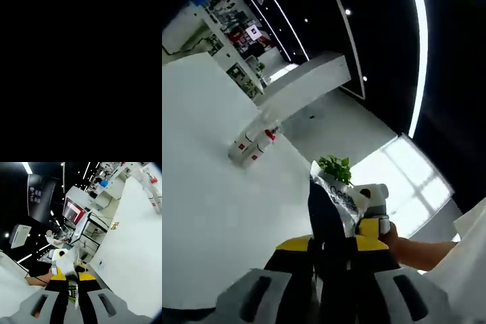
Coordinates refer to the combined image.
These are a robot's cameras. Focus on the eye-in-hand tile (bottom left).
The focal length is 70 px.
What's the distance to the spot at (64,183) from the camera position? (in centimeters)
Depth: 277.5 centimeters.
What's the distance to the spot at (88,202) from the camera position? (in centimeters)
Depth: 393.7 centimeters.
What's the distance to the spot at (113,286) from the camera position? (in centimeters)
Depth: 22.5 centimeters.
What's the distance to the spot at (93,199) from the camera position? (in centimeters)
Depth: 348.3 centimeters.
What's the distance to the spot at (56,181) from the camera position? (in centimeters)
Depth: 37.6 centimeters.
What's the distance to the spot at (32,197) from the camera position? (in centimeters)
Depth: 50.1 centimeters.
